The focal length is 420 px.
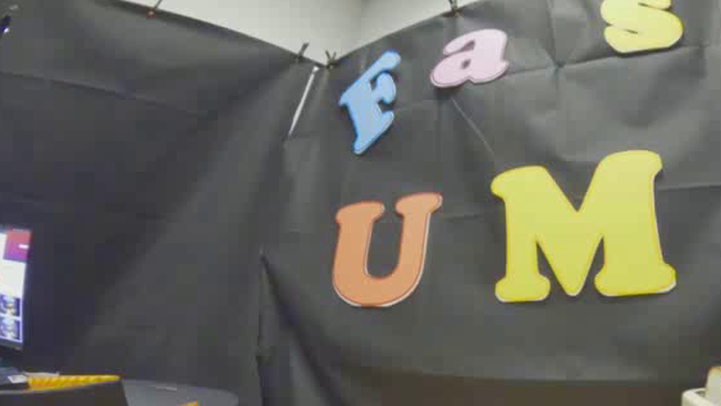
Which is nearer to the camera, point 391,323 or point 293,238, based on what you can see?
point 391,323

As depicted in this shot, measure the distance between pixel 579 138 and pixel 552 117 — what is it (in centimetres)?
9.4

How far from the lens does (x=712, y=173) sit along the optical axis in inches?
21.45

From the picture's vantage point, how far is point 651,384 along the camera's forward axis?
0.504 meters

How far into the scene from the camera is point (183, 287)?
1.130m

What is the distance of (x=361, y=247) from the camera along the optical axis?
1.088 meters

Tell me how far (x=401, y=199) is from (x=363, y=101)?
0.468 meters

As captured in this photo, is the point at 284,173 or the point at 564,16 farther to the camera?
the point at 284,173

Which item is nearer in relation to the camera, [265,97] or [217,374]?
[217,374]

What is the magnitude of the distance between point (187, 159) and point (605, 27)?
1.186m

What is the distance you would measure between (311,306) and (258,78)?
911 millimetres

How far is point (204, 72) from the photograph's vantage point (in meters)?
1.286

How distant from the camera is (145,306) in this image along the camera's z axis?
1.030 m

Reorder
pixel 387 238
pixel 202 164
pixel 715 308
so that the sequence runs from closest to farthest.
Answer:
1. pixel 715 308
2. pixel 387 238
3. pixel 202 164

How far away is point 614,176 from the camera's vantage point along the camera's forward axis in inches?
26.72

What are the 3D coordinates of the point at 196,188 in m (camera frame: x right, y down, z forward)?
(-0.507, -0.072, 1.224)

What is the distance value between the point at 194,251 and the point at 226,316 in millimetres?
236

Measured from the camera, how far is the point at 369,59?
1.428m

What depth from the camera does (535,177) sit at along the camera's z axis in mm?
797

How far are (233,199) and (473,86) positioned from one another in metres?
0.790

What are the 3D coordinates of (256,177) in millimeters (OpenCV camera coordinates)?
(-346, -107, 1368)

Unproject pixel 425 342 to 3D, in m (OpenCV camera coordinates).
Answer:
(0.132, 0.335, 0.848)

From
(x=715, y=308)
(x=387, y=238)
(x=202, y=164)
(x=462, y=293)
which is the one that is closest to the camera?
(x=715, y=308)
